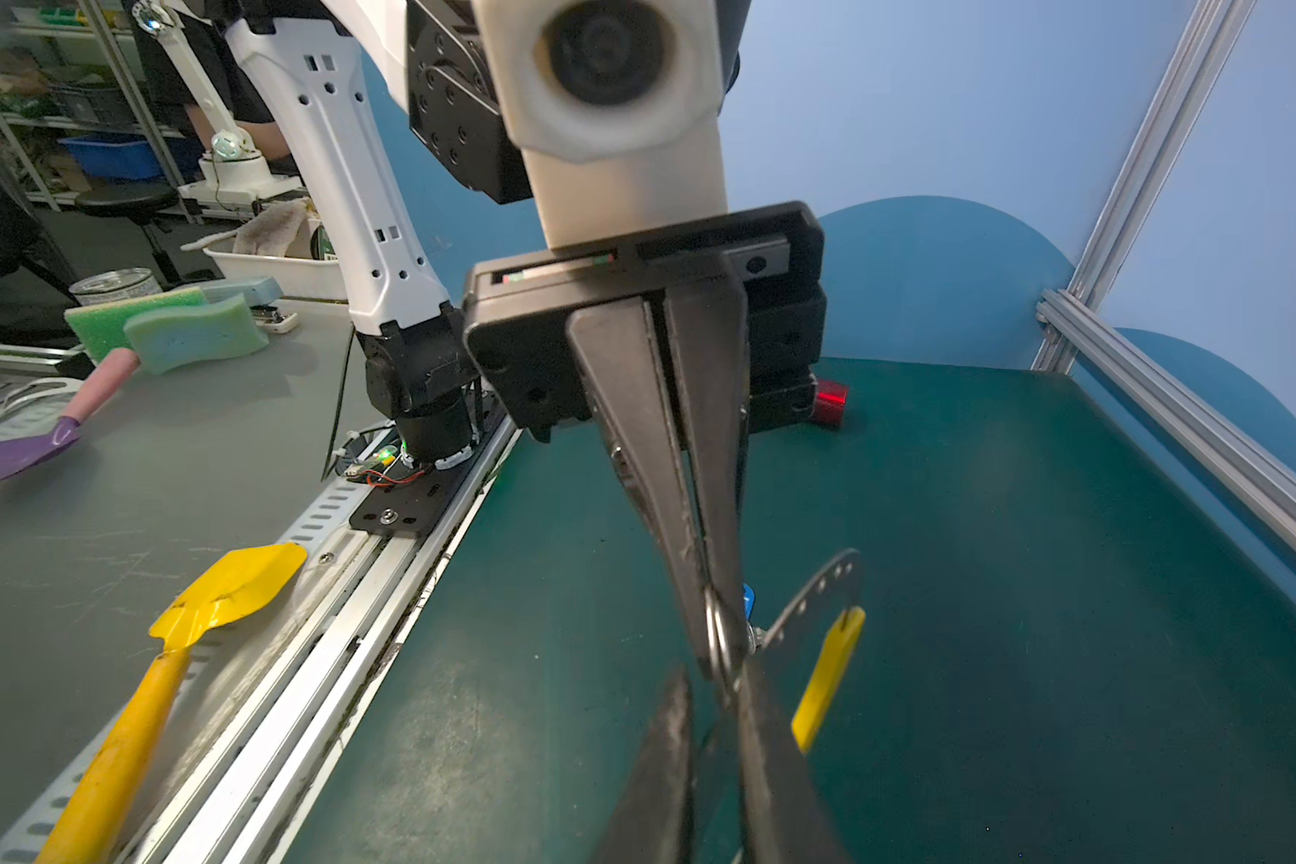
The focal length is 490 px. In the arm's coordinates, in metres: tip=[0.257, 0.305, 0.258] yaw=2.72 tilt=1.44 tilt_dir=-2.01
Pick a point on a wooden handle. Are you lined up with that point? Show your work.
Wooden handle: at (138, 722)
Going straight down, the gripper lands at: (706, 693)
Gap right in the picture ≈ -0.313 m
Gap up in the picture ≈ 0.091 m, after correcting for the viewing angle (in raw pixels, the point is below the landing spot)
Picture right, in the arm's axes = (cos(yaw), sin(yaw)) = (cos(2.72), sin(2.72)) = (-0.912, 0.409)
Picture up, in the arm's axes = (-sin(yaw), cos(yaw)) = (-0.409, -0.912)
Move = gap right × picture right + gap up × picture up = -0.313 × (-0.912, 0.409) + 0.091 × (-0.409, -0.912) = (0.248, -0.211) m
Goal = tip + move = (0.257, 0.305) + (0.248, -0.211) = (0.505, 0.094) m
Distance to move = √(0.248² + (-0.211)²) = 0.326 m
Lined up (within 0.02 m)? 0.326 ≥ 0.02, so no
